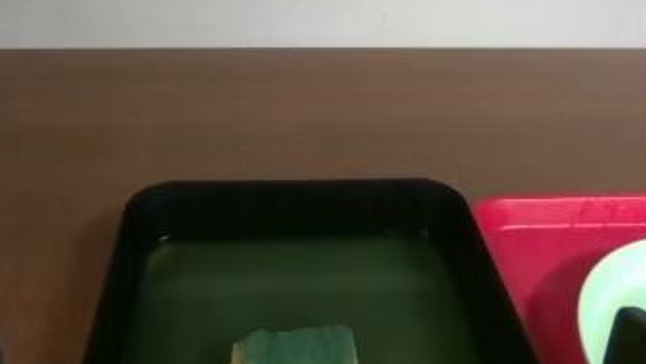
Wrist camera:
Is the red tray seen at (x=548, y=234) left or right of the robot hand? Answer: right
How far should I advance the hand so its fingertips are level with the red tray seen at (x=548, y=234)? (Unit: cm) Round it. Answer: 25
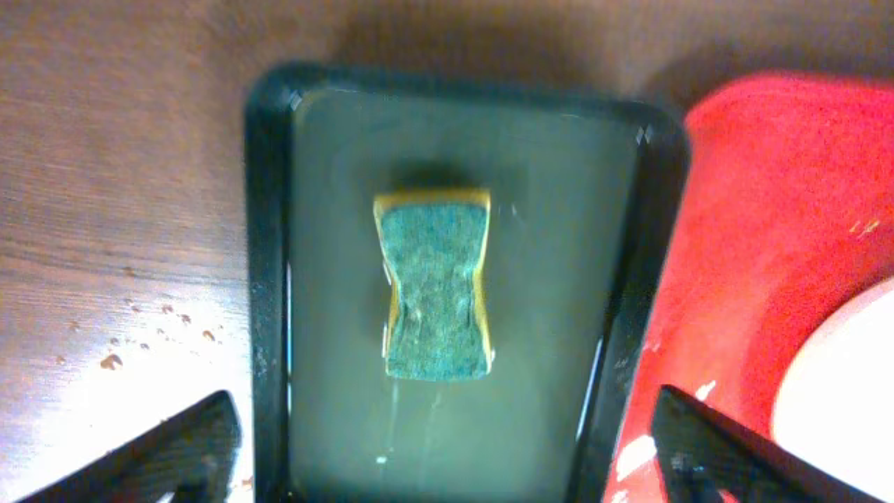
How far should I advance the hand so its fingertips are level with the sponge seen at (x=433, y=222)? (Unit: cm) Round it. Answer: 12
